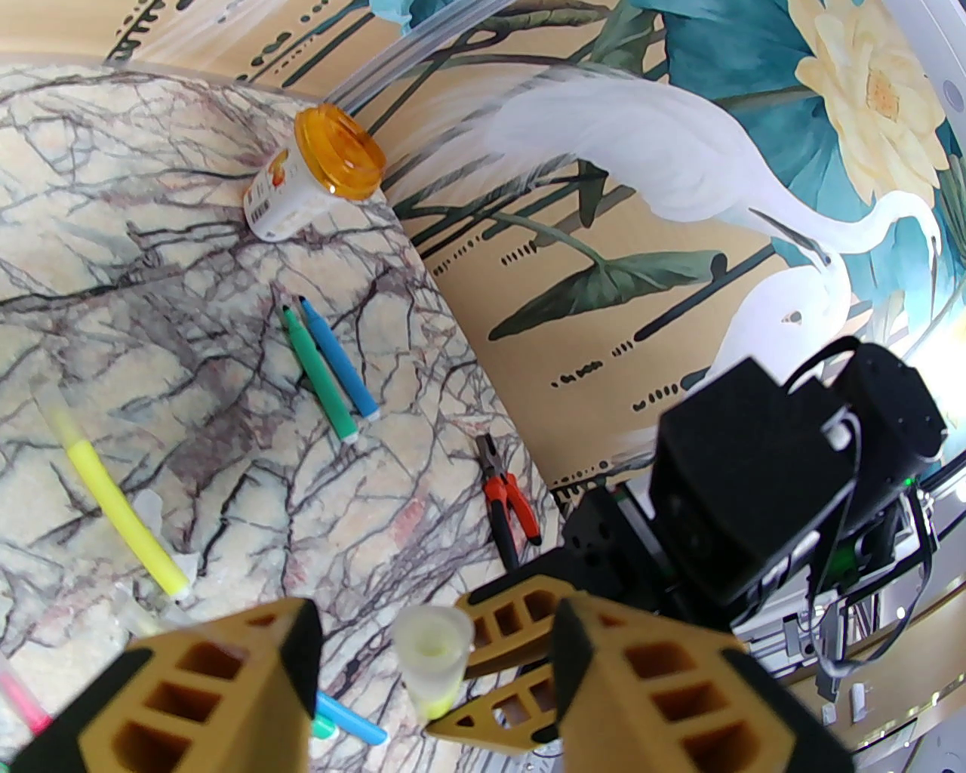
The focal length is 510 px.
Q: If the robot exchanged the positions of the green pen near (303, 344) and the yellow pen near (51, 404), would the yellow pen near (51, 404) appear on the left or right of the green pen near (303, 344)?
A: right
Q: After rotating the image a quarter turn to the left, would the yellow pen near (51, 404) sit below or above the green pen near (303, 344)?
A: below
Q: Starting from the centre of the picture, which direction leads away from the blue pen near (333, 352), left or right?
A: right
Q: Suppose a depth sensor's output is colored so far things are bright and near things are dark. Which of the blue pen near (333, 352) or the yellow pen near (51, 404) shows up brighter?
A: the blue pen
